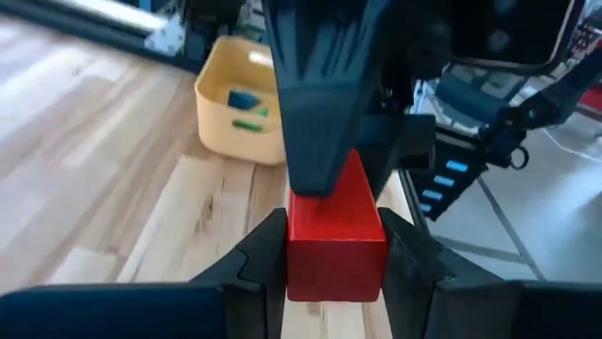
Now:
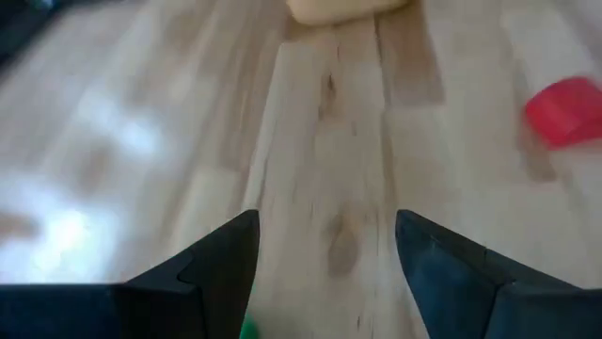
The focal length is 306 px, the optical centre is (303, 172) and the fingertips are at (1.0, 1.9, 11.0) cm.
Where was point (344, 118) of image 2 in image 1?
[213, 237]
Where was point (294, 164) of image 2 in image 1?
[166, 263]
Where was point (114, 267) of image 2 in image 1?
out of view
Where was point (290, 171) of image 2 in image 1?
[160, 268]
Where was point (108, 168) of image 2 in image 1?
out of view
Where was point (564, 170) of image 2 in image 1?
[324, 310]
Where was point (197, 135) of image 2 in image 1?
[85, 210]
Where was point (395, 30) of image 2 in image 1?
[264, 182]
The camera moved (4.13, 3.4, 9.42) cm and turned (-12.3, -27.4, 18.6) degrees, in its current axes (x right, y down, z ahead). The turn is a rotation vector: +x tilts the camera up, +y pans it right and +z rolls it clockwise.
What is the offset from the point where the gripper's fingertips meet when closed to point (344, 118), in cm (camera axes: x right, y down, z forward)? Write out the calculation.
Same point in image 1: (213, 237)
Lens distortion: small
Without the rotation = (213, 237) rotated by (12.3, 27.4, -18.6) degrees = (375, 171)
Parallax in y = 171 - 118 = 53 px
Pixels from centre = 171 - 172 = -1 px
Depth = (focal length × move down - pixels from centre × move ahead) / parallax = (306 × 3.4 - (-1) × 9.42) / 53 = (1040.4 - (-9.42)) / 53 = 1049.82 / 53 = 19.8 cm
Right of the camera = (x - centre x) × depth / focal length = (344 - 303) × 19.8 / 306 = 2.7 cm
Down from the camera = (y - centre y) × depth / focal length = (118 - 172) × 19.8 / 306 = -3.5 cm
Offset = (right, down, depth) - fingertips = (2.7, -3.5, 19.8) - (1.0, 1.9, 11.0) = (1.7, -5.4, 8.8) cm
Between the fingers? no
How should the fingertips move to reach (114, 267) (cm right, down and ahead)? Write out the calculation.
Same point in image 1: out of view, so can't triangulate
Estimated depth ≈ 18.1 cm
Right of the camera = (x - centre x) × depth / focal length = (114 - 303) × 18.1 / 306 = -11.2 cm
Down from the camera = (y - centre y) × depth / focal length = (267 - 172) × 18.1 / 306 = 5.6 cm
Offset = (right, down, depth) - fingertips = (-11.2, 5.6, 18.1) - (1.0, 1.9, 11.0) = (-12.2, 3.7, 7.1) cm
Between the fingers? no
